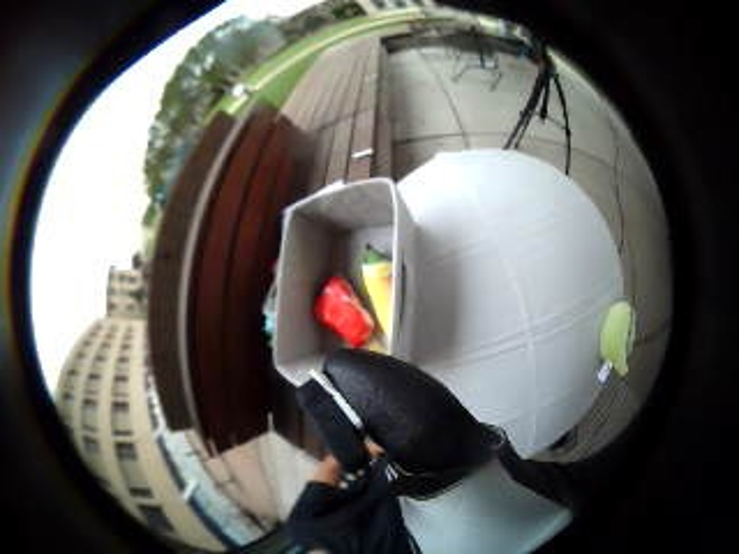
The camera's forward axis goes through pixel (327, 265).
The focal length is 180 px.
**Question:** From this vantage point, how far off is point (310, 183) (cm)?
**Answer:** 108.5 cm

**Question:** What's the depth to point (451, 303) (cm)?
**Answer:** 30.6 cm

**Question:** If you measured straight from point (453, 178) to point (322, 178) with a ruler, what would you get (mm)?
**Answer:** 839 mm

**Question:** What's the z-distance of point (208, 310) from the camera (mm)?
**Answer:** 780 mm

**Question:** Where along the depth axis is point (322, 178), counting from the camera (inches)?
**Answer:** 41.0 in

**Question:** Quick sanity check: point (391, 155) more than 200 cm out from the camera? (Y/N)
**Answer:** N

